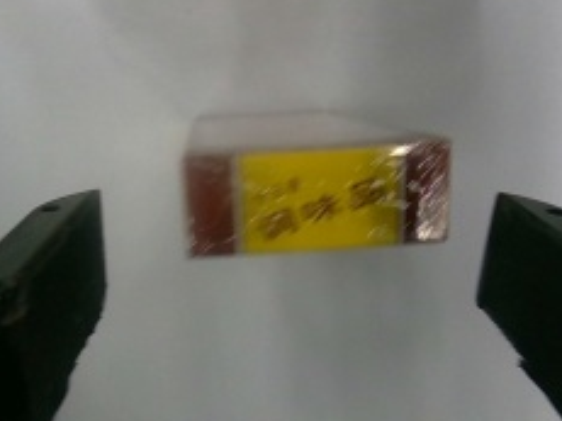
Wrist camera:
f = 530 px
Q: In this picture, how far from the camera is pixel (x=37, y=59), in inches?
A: ~8.4 inches.
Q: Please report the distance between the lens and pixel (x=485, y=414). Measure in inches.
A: ~11.2 inches.
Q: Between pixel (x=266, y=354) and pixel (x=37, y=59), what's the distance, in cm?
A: ~17.0 centimetres.
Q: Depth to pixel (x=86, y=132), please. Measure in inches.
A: ~8.8 inches.
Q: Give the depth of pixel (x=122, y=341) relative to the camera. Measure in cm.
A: ~24.6 centimetres.
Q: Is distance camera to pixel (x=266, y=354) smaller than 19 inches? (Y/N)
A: Y.
